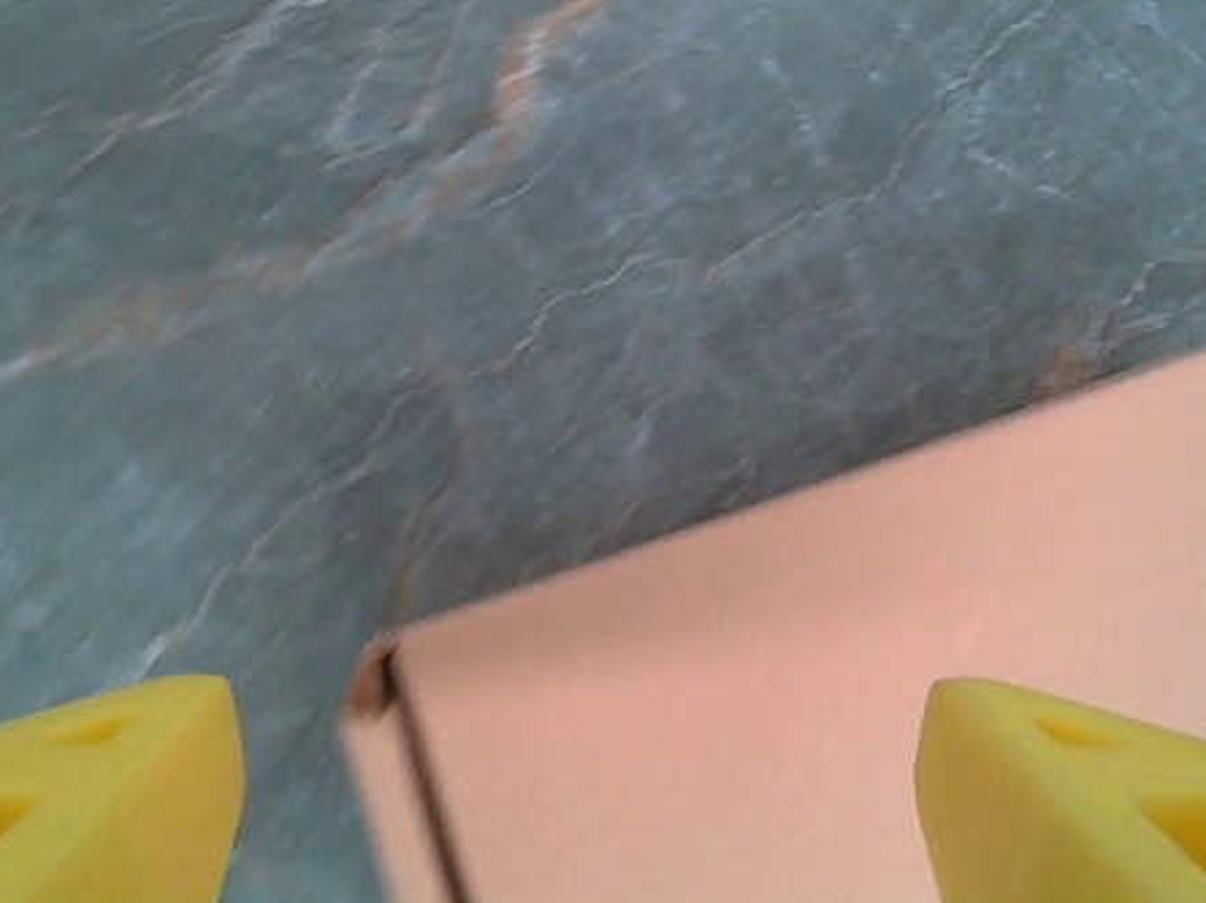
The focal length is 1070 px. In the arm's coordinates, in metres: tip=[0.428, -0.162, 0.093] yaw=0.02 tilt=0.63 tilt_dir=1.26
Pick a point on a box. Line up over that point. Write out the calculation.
Box: at (635, 763)
Going straight down, the gripper lands at: (504, 650)
Gap right in the picture ≈ 0.017 m
Gap up in the picture ≈ -0.014 m
Picture right, in the arm's axes = (cos(yaw), sin(yaw)) = (cos(0.02), sin(0.02)) = (1.000, 0.020)
Picture up, in the arm's axes = (-sin(yaw), cos(yaw)) = (-0.020, 1.000)
Move = gap right × picture right + gap up × picture up = 0.017 × (1.000, 0.020) + (-0.014) × (-0.020, 1.000) = (0.017, -0.014) m
Goal = tip + move = (0.428, -0.162) + (0.017, -0.014) = (0.445, -0.176) m
Length of the move = √(0.017² + (-0.014)²) = 0.022 m
Lined up before the move (within 0.02 m)? 0.022 ≥ 0.02, so no
